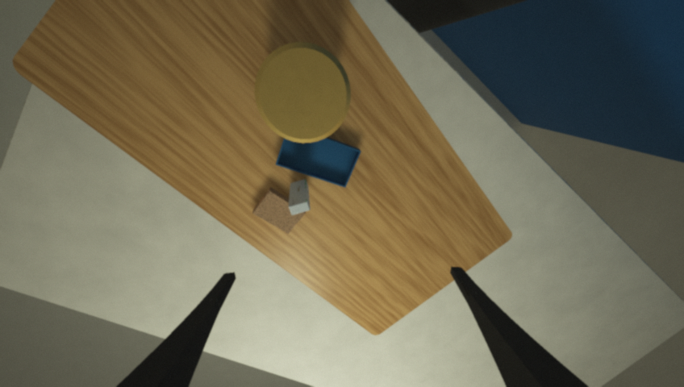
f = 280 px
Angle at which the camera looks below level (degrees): 65
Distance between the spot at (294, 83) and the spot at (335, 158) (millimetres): 149
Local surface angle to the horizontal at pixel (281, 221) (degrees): 0
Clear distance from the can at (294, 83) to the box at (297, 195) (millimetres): 72
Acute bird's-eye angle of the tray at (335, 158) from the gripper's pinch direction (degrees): 23
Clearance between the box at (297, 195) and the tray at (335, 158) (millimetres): 9
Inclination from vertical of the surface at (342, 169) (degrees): 90
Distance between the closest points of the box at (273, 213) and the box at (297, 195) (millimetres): 12
